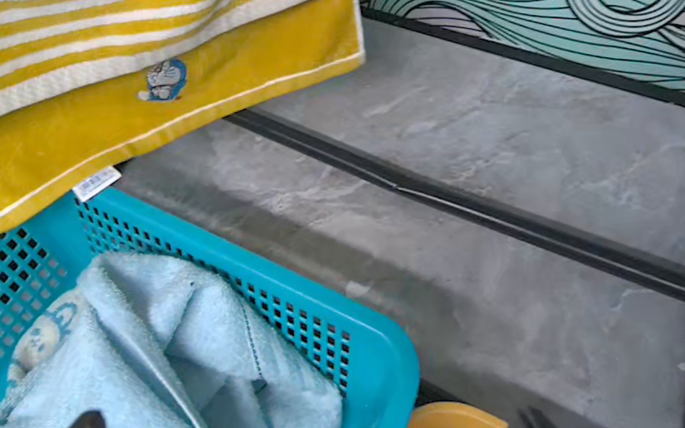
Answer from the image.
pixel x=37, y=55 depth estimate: 366 millimeters
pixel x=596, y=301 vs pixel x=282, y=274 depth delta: 102 millimeters
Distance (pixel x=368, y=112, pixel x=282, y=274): 264 millimeters
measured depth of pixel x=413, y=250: 516 millimeters
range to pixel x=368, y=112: 599 millimeters
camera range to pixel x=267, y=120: 556 millimeters
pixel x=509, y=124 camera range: 584 millimeters
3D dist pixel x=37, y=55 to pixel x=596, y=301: 466 millimeters
